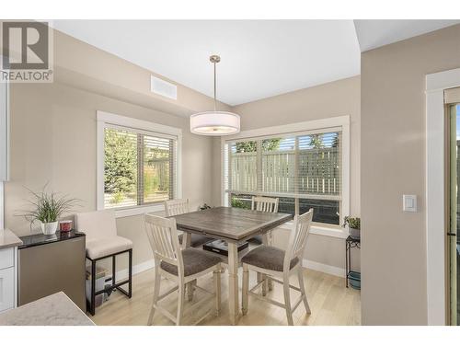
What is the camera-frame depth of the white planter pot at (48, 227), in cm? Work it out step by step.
Opposite edges: (41, 225), (58, 225)
Physical size across the line of sight ~ 15.7 cm
Size in pixels = 58 - 41 = 17 px
Focal length ~ 220 px
Depth = focal length * physical size / size in pixels = 220 * 15.7 / 17 = 203.2 cm
